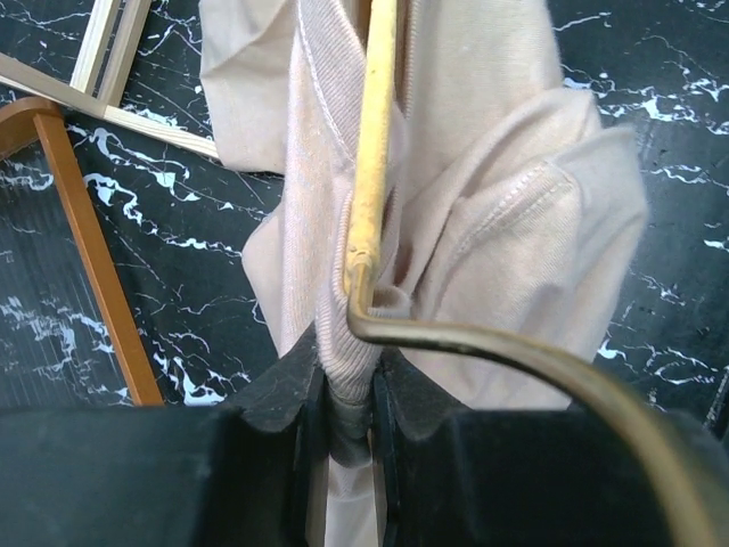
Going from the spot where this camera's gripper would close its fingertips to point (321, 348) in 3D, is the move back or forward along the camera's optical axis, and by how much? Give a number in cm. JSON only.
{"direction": "back", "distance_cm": 4.3}

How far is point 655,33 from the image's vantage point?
0.304m

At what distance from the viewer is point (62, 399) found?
404 mm

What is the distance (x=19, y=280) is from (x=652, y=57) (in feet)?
1.810

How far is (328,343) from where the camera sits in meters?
0.104

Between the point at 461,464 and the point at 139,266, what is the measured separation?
15.94 inches

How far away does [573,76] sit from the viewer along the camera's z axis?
0.315m

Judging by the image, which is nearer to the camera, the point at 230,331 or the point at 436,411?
the point at 436,411

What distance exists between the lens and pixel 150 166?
0.384m

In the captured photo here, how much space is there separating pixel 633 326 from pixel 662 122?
142 millimetres

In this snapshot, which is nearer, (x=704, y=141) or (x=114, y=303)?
(x=704, y=141)

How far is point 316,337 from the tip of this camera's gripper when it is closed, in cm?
3.0

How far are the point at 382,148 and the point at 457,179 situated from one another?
77 millimetres

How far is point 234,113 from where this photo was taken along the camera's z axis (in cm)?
32.5

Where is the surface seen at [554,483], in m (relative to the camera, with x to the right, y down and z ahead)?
(0.014, 0.014, 0.030)

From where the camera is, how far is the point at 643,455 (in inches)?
1.24

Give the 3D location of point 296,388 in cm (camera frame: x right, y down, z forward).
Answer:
(-1.2, 2.2, 8.9)

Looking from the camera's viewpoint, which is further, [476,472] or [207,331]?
[207,331]

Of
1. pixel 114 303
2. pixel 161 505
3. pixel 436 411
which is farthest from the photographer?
pixel 114 303

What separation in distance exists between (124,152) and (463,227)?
0.336m

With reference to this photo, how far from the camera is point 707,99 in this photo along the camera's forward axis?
0.979 feet

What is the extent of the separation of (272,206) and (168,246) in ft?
0.330

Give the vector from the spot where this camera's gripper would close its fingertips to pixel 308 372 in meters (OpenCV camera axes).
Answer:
(-0.009, 0.002, -0.051)

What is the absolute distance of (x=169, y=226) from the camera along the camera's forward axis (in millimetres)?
381

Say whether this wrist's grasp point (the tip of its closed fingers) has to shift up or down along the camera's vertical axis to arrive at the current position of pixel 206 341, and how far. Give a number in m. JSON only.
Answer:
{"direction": "down", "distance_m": 0.036}

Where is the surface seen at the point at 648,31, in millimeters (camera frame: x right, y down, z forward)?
(202, -170, 305)

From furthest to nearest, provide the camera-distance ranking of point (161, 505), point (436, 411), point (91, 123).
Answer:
point (91, 123), point (436, 411), point (161, 505)
